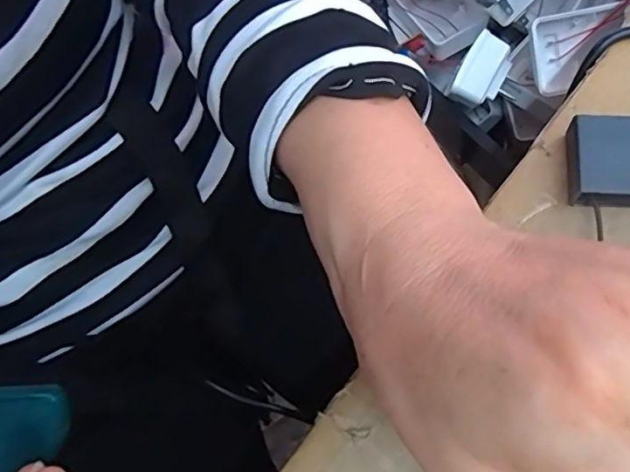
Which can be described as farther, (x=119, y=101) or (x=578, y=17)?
(x=578, y=17)

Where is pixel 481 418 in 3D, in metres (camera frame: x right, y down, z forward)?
(0.035, 0.038, 0.121)

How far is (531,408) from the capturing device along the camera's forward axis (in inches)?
4.42

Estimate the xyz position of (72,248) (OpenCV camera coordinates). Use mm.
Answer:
(-121, 4, 327)

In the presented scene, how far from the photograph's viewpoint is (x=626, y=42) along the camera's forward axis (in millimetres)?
207

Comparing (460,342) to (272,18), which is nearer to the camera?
(460,342)

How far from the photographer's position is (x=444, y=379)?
130 millimetres

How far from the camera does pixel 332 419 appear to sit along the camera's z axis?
19.5cm

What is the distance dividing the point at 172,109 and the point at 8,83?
4.19 inches

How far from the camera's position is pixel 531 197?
0.20m

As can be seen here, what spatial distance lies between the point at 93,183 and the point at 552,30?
312mm

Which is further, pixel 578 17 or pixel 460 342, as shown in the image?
pixel 578 17

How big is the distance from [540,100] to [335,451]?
0.33 m

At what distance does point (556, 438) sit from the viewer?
4.32 inches

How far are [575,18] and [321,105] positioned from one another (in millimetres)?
271

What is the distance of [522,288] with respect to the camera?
0.13m

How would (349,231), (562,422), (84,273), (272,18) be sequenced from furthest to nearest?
1. (84,273)
2. (272,18)
3. (349,231)
4. (562,422)

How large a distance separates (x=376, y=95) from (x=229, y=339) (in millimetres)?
266

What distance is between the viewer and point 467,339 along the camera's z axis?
12.9cm

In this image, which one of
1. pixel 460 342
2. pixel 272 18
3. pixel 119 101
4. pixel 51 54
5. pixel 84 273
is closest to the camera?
pixel 460 342

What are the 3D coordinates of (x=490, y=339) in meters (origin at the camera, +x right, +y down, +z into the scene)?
(0.039, 0.023, 0.125)

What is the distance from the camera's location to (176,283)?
1.246 feet

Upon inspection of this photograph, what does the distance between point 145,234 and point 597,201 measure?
0.25 meters
